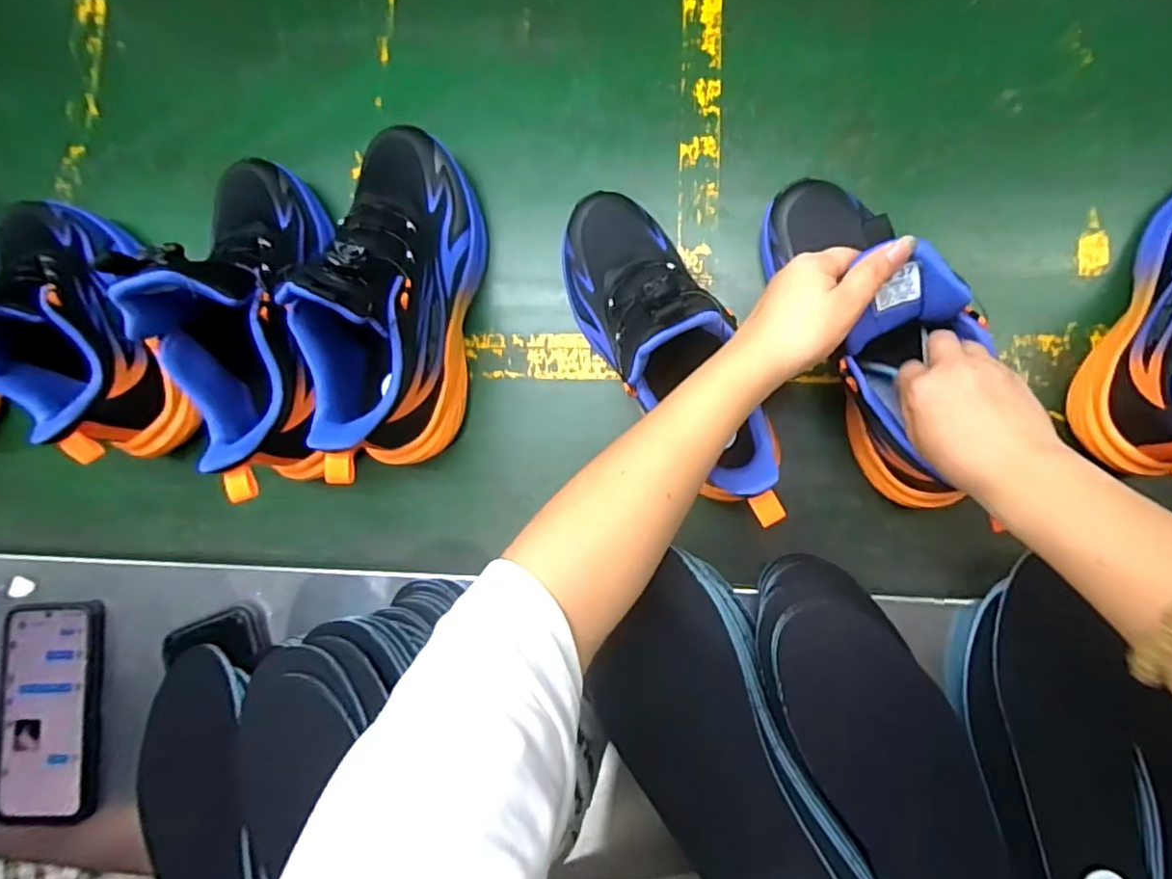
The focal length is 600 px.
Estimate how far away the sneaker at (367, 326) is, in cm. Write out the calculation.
Opposite edges: (401, 125), (349, 484)
Physical span across the view ≈ 26.8 cm
Span in pixels = √((401 − 349)² + (484 − 125)²) = 363 px
Distance = focal length × physical span / span in pixels = 600 × 26.8 / 363 = 44.3 cm
